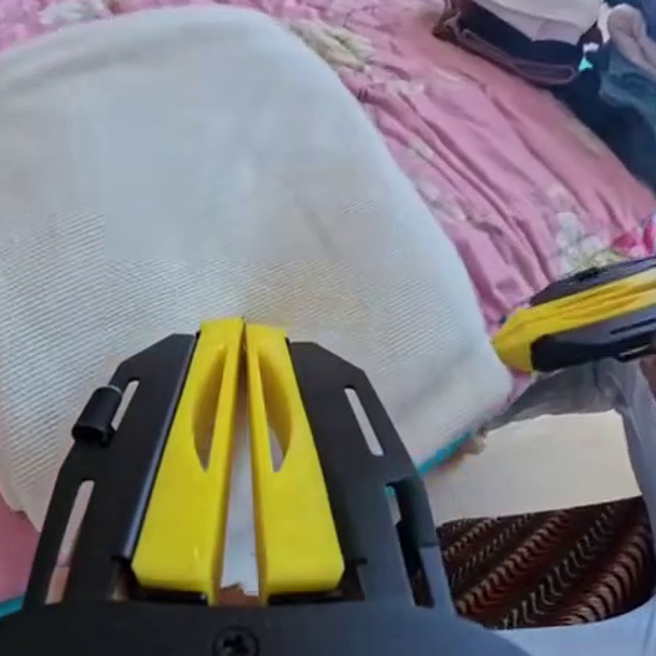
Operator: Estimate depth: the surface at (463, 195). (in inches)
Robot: 16.2in from the camera.
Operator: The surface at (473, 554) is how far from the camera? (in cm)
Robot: Roughly 59.4cm from the viewpoint.
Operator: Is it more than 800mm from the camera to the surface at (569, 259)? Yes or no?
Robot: No.
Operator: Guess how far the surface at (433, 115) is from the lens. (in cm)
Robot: Approximately 47.6cm.
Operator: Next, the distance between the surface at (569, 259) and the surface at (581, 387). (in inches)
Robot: Estimated: 10.0in.
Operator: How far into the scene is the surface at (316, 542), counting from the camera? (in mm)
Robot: Roughly 66mm from the viewpoint.
